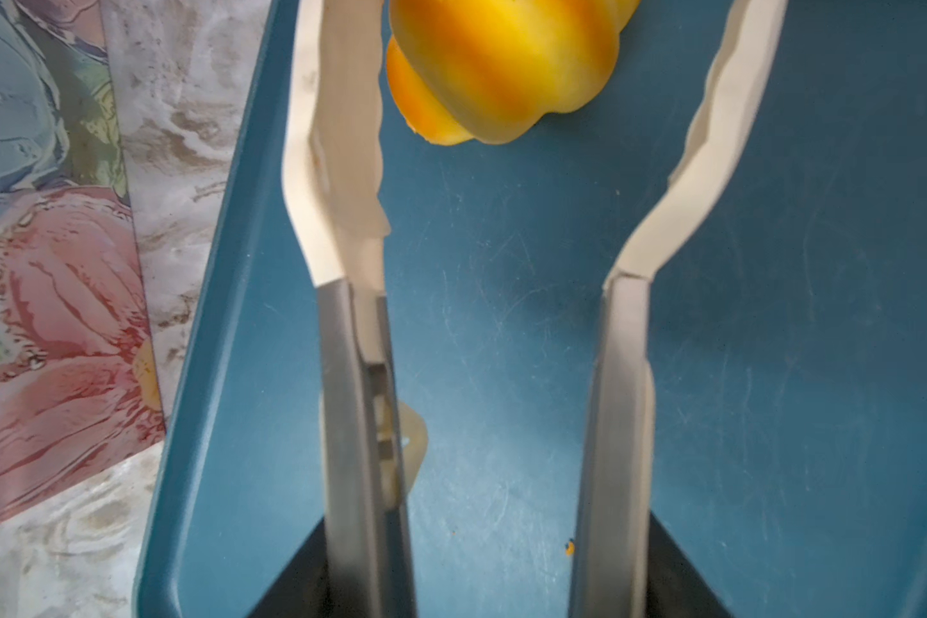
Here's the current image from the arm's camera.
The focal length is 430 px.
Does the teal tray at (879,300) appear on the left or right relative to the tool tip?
My answer: right.
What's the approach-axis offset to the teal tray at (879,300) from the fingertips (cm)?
About 5.3 cm along the axis.
